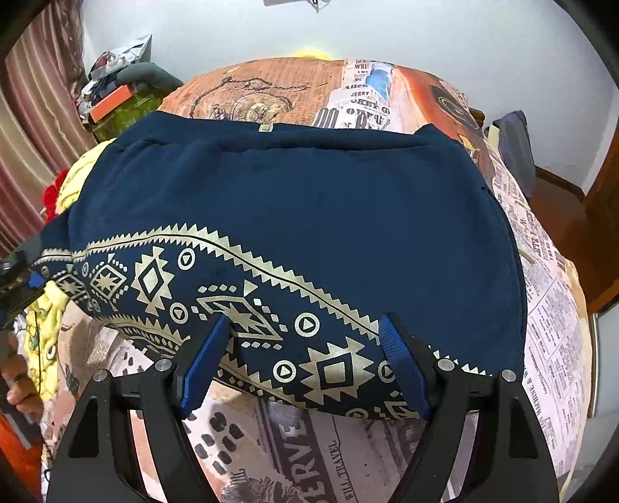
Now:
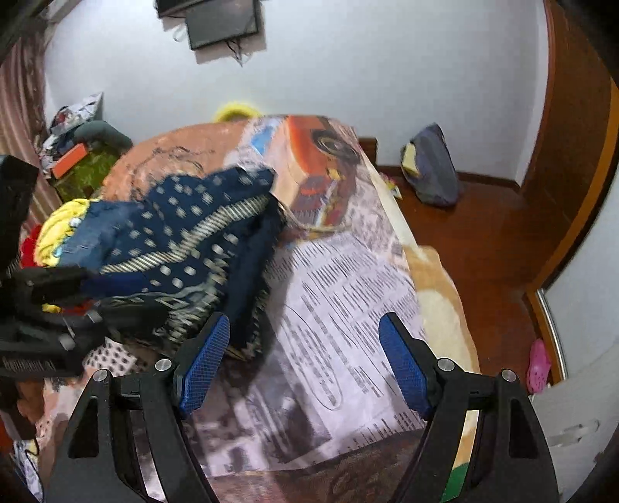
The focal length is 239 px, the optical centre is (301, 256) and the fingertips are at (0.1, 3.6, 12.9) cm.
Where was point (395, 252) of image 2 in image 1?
[560, 264]
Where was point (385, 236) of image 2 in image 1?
[544, 240]
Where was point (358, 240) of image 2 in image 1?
[522, 238]
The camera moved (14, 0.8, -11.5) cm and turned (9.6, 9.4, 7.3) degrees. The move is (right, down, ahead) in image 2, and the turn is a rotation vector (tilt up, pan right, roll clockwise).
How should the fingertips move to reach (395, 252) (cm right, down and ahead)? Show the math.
Same point in image 1: (560, 264)
Lens distortion: too large to triangulate
Depth by eye ~ 30.9 cm
Right of the camera ~ 12.9 cm
Down from the camera ~ -0.5 cm
From the fingertips = (right, down, depth) - fingertips = (12.9, -0.5, 30.9) - (0.1, 3.6, 12.9) = (12.8, -4.1, 18.0) cm
Between the fingers? no
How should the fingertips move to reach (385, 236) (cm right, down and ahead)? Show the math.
Same point in image 1: (544, 240)
Lens distortion: too large to triangulate
Depth by eye ~ 34.4 cm
Right of the camera ~ 12.6 cm
Down from the camera ~ -2.9 cm
From the fingertips = (right, down, depth) - fingertips = (12.6, -2.9, 34.4) - (0.1, 3.6, 12.9) = (12.5, -6.5, 21.5) cm
Between the fingers? no
